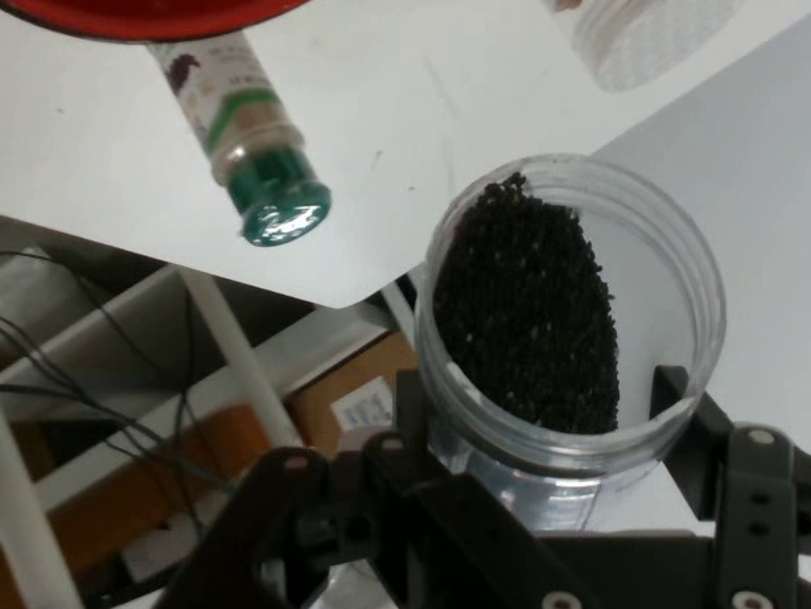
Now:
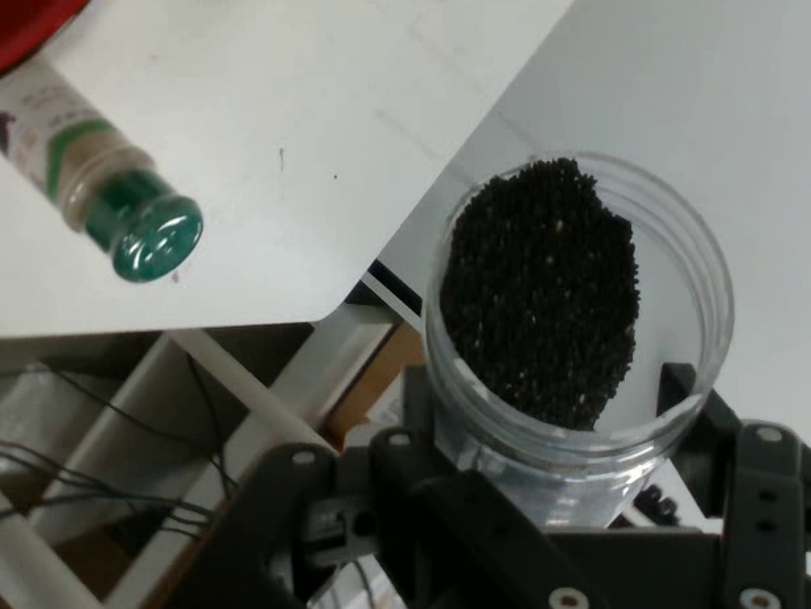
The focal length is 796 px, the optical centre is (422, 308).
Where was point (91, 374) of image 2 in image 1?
[85, 276]
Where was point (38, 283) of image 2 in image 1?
[131, 200]
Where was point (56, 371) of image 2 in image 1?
[54, 263]
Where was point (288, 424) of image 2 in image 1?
[259, 389]
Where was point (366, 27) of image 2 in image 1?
[496, 70]
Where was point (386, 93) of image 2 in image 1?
[485, 131]
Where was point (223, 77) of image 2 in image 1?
[363, 75]
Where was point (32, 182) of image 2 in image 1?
[192, 124]
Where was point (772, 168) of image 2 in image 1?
[793, 313]
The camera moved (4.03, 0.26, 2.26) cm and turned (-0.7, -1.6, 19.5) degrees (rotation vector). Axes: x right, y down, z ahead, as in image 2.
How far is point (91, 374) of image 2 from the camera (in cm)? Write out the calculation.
Match in image 1: (85, 276)
Lens distortion: small
With the camera's turn undone = (85, 276) rotated by (0.7, 1.6, -19.5) degrees = (117, 376)
Shift in x = 117 - 91 = 26 px
Pixels from centre = 117 - 422 = -305 px
Depth = (focal length * move right - pixels from centre * move ahead) / shift = (796 * 4.03 - (-305) * 2.26) / 26 = (3207.88 - (-689.3)) / 26 = 3897.18 / 26 = 149.9 cm
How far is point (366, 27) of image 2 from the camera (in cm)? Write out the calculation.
Match in image 1: (496, 70)
Lens distortion: small
With the camera's turn undone = (496, 70) rotated by (0.7, 1.6, -19.5) degrees = (432, 44)
Shift in x = 432 - 366 = 66 px
Pixels from centre = 432 - 422 = 10 px
Depth = (focal length * move right - pixels from centre * move ahead) / shift = (796 * 4.03 - 10 * 2.26) / 66 = (3207.88 - 22.6) / 66 = 3185.28 / 66 = 48.3 cm
